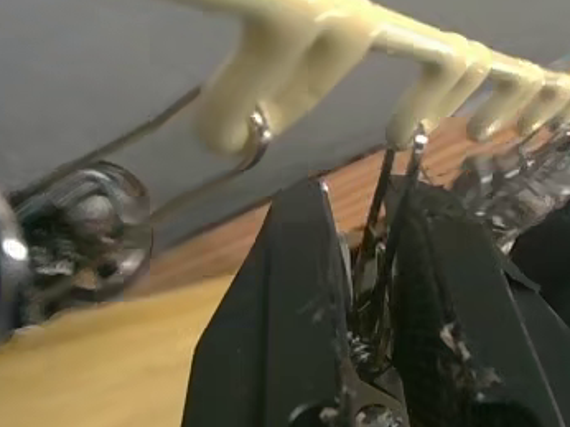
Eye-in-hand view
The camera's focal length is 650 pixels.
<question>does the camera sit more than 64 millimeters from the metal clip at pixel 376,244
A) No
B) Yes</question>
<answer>B) Yes</answer>
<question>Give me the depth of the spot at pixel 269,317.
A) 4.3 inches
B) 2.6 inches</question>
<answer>B) 2.6 inches</answer>
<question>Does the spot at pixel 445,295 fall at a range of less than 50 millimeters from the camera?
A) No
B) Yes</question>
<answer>A) No</answer>
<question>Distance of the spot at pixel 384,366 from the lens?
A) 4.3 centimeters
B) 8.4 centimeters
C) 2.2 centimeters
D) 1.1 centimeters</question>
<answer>B) 8.4 centimeters</answer>
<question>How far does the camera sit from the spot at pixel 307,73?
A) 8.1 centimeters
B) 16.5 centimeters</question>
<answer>A) 8.1 centimeters</answer>
